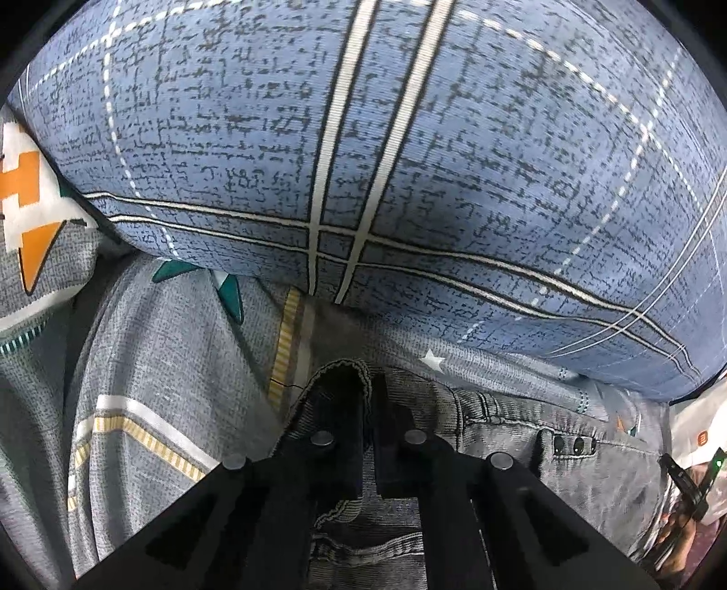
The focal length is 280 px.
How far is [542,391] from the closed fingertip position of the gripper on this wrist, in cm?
10.6

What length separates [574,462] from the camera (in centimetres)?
12.4

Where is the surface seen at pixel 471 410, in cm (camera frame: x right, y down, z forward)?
(5.1, 4.6, 11.7)

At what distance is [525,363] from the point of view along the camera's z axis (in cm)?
13.3

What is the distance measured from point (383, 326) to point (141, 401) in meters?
0.112

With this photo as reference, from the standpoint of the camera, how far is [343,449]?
7.2cm

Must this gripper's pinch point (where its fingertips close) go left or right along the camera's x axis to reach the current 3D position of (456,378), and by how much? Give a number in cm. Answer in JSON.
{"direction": "right", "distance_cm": 4.6}

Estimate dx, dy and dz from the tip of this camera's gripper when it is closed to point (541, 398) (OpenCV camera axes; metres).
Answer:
(0.104, 0.016, 0.001)

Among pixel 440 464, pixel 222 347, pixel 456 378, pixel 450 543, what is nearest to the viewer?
pixel 450 543

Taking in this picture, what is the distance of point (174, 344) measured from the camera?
0.315 feet

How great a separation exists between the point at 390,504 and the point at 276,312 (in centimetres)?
9.5

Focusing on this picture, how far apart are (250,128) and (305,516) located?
9.1cm

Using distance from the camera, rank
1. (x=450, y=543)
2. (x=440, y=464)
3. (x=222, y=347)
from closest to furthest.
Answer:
1. (x=450, y=543)
2. (x=440, y=464)
3. (x=222, y=347)

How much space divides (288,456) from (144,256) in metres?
0.118

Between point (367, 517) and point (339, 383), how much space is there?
5.7 centimetres

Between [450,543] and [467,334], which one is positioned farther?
[467,334]

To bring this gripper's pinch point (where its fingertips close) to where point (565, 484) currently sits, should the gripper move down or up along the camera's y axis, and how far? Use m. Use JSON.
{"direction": "down", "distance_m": 0.078}

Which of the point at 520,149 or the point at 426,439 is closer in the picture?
the point at 520,149

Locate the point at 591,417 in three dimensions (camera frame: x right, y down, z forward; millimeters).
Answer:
(174, 81, 146)

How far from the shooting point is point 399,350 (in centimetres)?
12.5

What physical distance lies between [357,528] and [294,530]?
0.201 feet

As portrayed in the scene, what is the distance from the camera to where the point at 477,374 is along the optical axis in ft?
0.419

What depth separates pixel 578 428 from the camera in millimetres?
133

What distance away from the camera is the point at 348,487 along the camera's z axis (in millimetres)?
61

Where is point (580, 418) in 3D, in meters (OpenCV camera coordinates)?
(0.148, 0.074, 0.136)

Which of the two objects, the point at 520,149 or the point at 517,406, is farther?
the point at 517,406

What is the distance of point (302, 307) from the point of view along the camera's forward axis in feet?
0.402
